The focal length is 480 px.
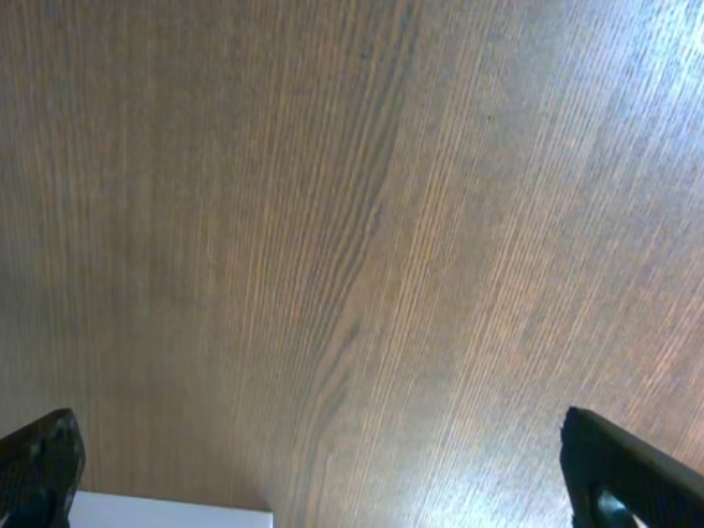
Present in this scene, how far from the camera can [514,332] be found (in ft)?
0.966

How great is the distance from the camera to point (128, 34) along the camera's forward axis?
23.6 cm

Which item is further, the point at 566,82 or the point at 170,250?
the point at 170,250

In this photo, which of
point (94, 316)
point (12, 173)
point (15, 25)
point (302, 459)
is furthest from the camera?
point (302, 459)

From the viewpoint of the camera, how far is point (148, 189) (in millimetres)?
267

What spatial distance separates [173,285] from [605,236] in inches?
9.88

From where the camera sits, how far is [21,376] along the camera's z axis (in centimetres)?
31.9

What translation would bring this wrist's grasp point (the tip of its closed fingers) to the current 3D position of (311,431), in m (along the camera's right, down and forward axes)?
(-0.020, 0.081, 0.233)

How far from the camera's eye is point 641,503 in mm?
77

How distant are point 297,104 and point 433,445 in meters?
0.236

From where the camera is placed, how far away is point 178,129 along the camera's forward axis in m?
0.254

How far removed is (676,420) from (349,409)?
8.05 inches

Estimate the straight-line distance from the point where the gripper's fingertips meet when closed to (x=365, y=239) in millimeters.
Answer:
187

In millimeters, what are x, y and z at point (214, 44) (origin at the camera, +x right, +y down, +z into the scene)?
(-70, -113, 238)

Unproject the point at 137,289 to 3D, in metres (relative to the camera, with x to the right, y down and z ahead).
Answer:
(-0.136, 0.016, 0.291)

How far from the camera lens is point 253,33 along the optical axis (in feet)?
0.772

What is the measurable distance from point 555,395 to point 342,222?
0.572 feet

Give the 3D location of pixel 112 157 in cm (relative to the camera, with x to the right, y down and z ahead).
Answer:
(-13.7, -6.1, 26.0)

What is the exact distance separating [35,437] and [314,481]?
29.9 centimetres

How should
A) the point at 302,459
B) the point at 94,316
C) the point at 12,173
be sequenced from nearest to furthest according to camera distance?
1. the point at 12,173
2. the point at 94,316
3. the point at 302,459

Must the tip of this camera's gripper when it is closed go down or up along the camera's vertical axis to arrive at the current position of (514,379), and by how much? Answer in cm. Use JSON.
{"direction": "down", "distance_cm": 3.7}

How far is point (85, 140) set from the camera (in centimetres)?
25.6

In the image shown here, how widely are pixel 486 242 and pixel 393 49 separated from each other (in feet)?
0.377

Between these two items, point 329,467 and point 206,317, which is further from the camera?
point 329,467

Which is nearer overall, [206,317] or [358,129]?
[358,129]

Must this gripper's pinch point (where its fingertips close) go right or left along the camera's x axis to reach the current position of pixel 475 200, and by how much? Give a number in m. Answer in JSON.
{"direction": "right", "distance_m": 0.075}

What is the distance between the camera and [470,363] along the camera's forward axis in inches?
11.94
